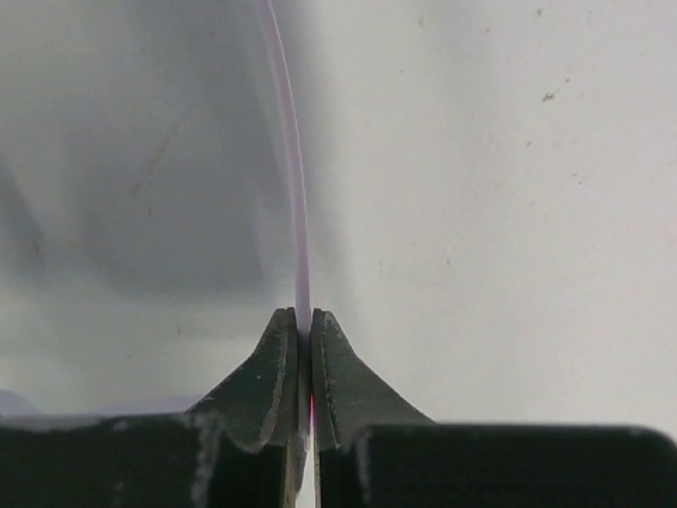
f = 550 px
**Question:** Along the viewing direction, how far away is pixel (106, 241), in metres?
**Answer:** 0.164m

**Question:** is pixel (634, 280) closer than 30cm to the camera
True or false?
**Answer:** true

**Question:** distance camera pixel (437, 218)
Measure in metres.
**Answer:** 0.164m

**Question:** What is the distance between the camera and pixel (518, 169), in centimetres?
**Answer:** 15.9cm

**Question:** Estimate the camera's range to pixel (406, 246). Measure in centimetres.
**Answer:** 16.7cm

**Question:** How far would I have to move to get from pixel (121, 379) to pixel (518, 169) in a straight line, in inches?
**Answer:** 5.6in

